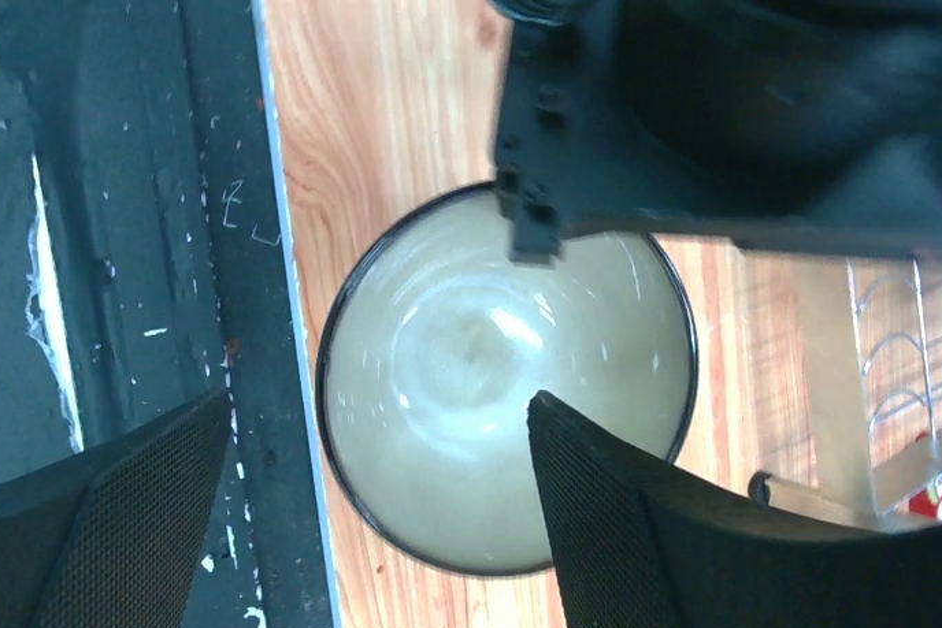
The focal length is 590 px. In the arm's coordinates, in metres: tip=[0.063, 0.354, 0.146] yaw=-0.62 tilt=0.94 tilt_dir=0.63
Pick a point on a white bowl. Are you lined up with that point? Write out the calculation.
White bowl: pixel (460, 331)
Spot straight below the gripper: (336, 388)
Offset right in the image ≈ 0.061 m
Offset up in the image ≈ 0.018 m
Image right, in the arm's axes = (cos(yaw), sin(yaw)) = (cos(-0.62), sin(-0.62)) = (0.814, -0.581)
Image up, in the arm's axes = (-sin(yaw), cos(yaw)) = (0.581, 0.814)
Move = offset right * image right + offset up * image up = 0.061 * (0.814, -0.581) + 0.018 * (0.581, 0.814) = (0.060, -0.021) m
Target = tip + move = (0.063, 0.354) + (0.060, -0.021) = (0.123, 0.333) m
Distance to move = sqrt(0.060^2 + (-0.021)^2) = 0.064 m
Lined up (within 0.02 m)? 0.064 >= 0.02, so no
